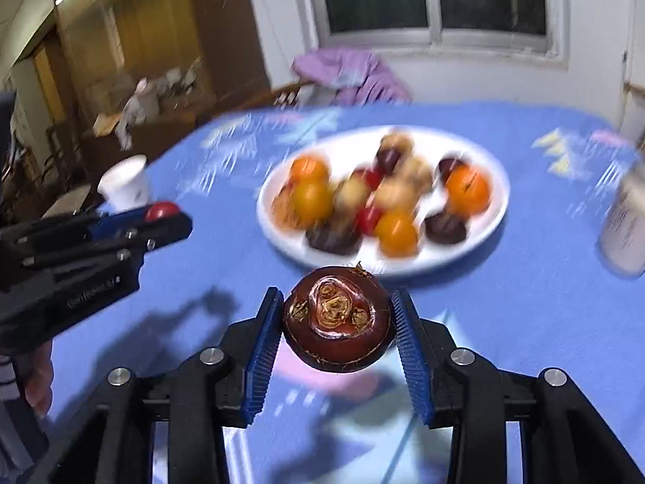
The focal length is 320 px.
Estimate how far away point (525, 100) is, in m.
1.140
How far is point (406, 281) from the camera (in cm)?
26.1
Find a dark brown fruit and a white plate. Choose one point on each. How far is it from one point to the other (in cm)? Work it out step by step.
Dark brown fruit: at (338, 319), depth ≈ 10.7 cm
White plate: at (350, 149), depth ≈ 42.0 cm
Offset across the image ≈ 12.3 cm
Depth offset = 42.0 - 10.7 = 31.3 cm
Distance = sqrt(offset across the image^2 + depth offset^2) = sqrt(12.3^2 + 31.3^2) = 33.6 cm
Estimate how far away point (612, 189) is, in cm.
29.8
